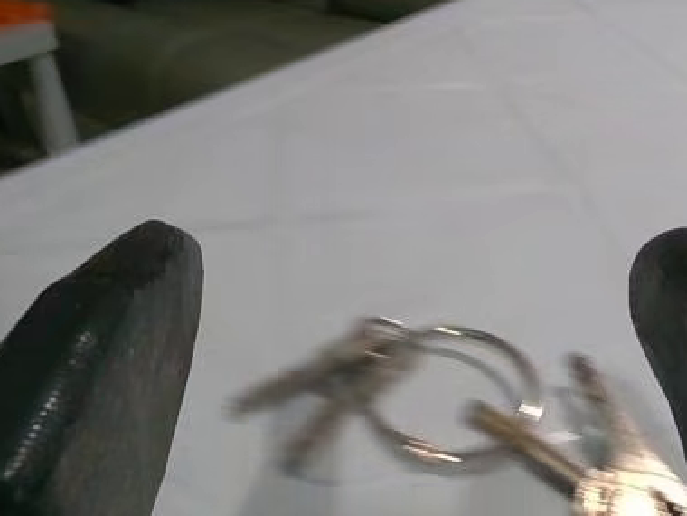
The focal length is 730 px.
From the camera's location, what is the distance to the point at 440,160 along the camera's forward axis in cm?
29.6

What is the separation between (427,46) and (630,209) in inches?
7.64

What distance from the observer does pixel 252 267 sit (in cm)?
22.8

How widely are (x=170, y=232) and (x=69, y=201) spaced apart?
0.572 feet

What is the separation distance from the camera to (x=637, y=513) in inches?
6.12

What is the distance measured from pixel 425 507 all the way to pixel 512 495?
1.9 cm

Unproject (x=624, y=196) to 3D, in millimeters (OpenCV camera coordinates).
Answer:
(106, -23, 275)

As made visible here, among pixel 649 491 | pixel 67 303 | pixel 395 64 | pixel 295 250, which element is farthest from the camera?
pixel 395 64

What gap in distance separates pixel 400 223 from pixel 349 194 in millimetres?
26

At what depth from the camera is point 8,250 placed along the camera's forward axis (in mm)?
227

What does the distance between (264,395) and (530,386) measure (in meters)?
0.067

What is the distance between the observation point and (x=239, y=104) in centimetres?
33.4

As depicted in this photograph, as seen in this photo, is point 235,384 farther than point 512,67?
No

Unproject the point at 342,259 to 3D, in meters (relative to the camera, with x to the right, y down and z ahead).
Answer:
(0.000, 0.000, 0.233)

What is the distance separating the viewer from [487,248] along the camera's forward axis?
0.791ft

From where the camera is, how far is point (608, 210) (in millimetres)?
265

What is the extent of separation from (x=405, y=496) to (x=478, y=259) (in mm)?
95

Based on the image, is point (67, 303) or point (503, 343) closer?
point (67, 303)

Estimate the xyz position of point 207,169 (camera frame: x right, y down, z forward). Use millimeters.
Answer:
(-52, -34, 279)

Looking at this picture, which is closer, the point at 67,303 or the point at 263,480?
the point at 67,303

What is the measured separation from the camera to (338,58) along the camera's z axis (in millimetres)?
391

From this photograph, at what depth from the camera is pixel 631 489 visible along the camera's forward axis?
16.0cm

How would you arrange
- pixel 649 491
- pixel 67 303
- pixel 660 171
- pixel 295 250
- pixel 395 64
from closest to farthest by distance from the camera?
pixel 67 303 → pixel 649 491 → pixel 295 250 → pixel 660 171 → pixel 395 64
